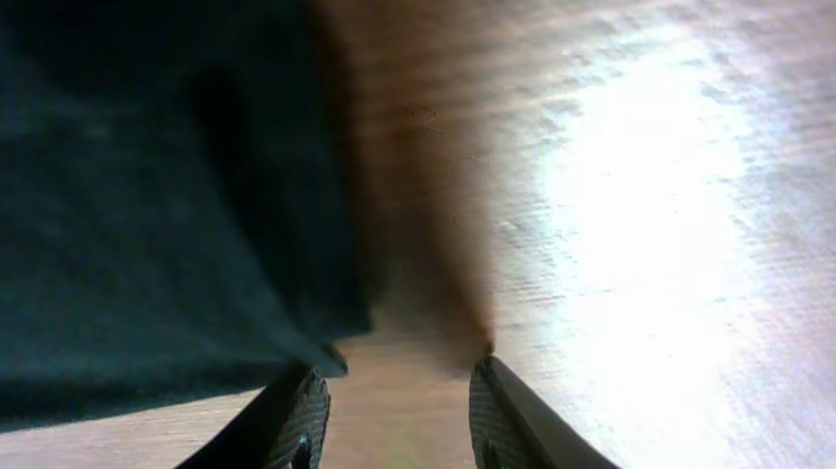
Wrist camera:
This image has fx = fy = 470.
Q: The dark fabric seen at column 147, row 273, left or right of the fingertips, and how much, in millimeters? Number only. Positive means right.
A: -42
